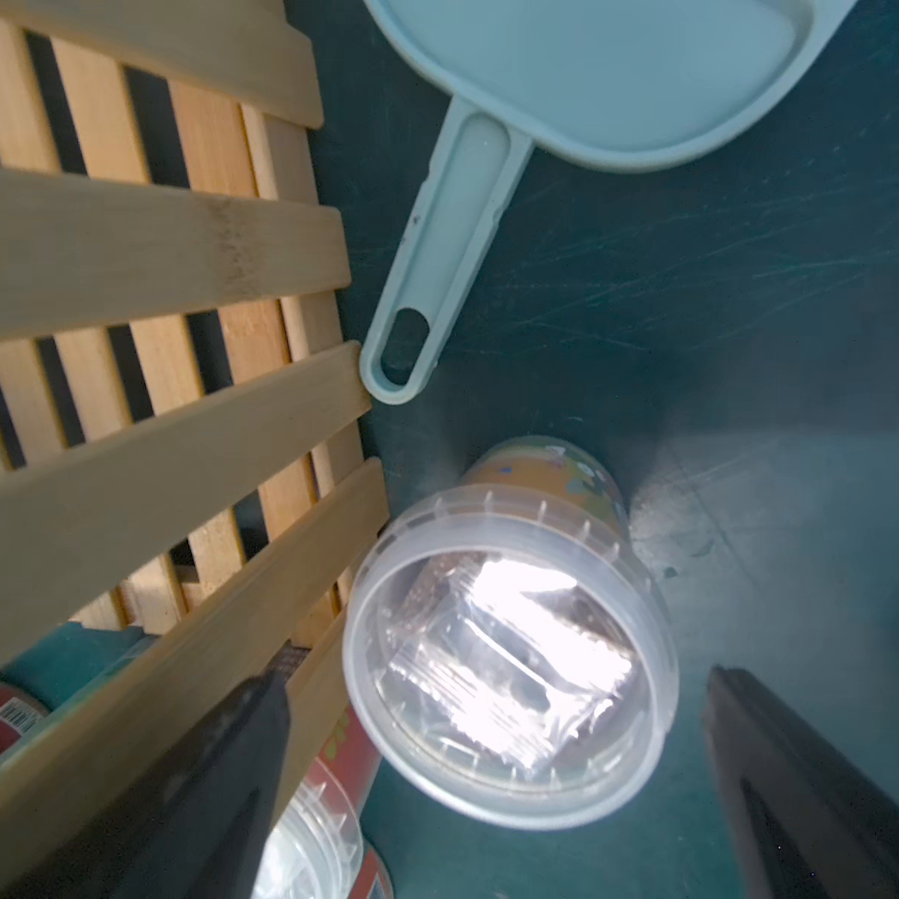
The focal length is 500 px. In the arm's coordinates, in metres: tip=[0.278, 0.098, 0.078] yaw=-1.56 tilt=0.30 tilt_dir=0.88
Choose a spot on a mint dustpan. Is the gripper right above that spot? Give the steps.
Mint dustpan: pixel (630, 85)
Spot straight below the gripper: (542, 528)
Offset right in the picture ≈ 0.017 m
Offset up in the picture ≈ 0.115 m
Picture right, in the arm's axes = (cos(yaw), sin(yaw)) = (cos(-1.56), sin(-1.56)) = (0.011, -1.000)
Picture up, in the arm's axes = (-sin(yaw), cos(yaw)) = (1.000, 0.011)
Move = offset right × picture right + offset up × picture up = 0.017 × (0.011, -1.000) + 0.115 × (1.000, 0.011) = (0.115, -0.016) m
New position = tip + move = (0.278, 0.098) + (0.115, -0.016) = (0.393, 0.082) m
Distance to move = √(0.115² + (-0.016)²) = 0.116 m
Lined up (within 0.02 m)? 0.116 ≥ 0.02, so no
